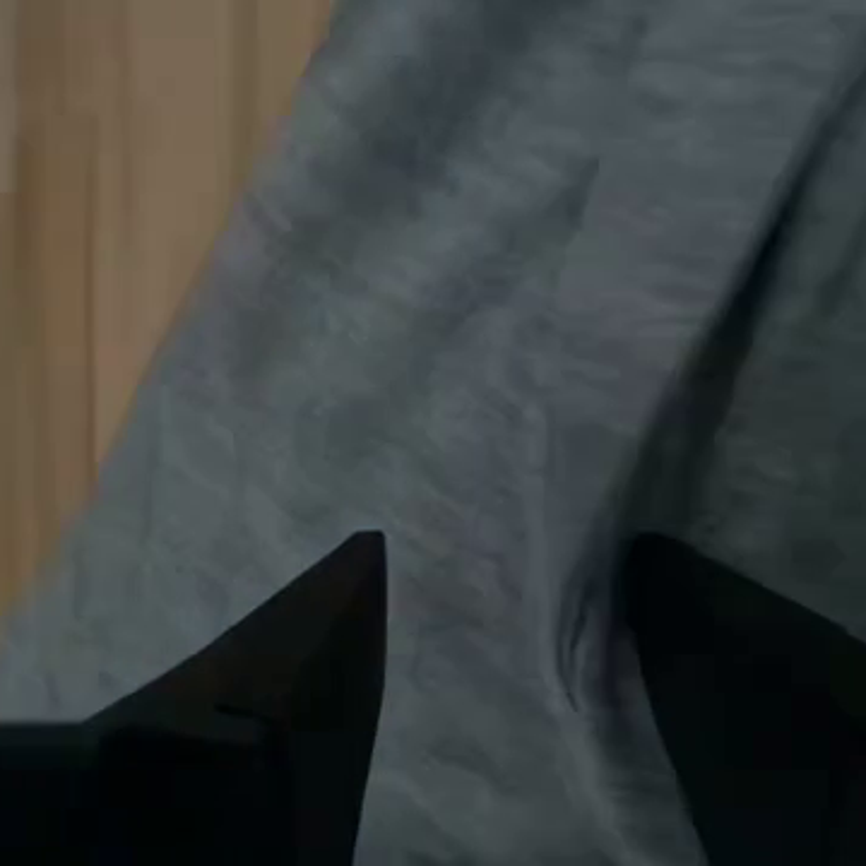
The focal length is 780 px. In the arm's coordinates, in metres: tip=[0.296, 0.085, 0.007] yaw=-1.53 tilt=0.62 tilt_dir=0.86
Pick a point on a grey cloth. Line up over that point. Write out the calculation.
Grey cloth: pixel (725, 273)
Where the gripper would land: (532, 573)
Error right in the picture ≈ 0.029 m
Error up in the picture ≈ 0.039 m
Picture right, in the arm's axes = (cos(yaw), sin(yaw)) = (cos(-1.53), sin(-1.53)) = (0.041, -0.999)
Picture up, in the arm's axes = (-sin(yaw), cos(yaw)) = (0.999, 0.041)
Move = error right * picture right + error up * picture up = 0.029 * (0.041, -0.999) + 0.039 * (0.999, 0.041) = (0.040, -0.027) m
Goal = tip + move = (0.296, 0.085) + (0.040, -0.027) = (0.336, 0.058) m
Distance to move = sqrt(0.040^2 + (-0.027)^2) = 0.048 m
Lined up before moving (within 0.02 m)? 0.048 >= 0.02, so no
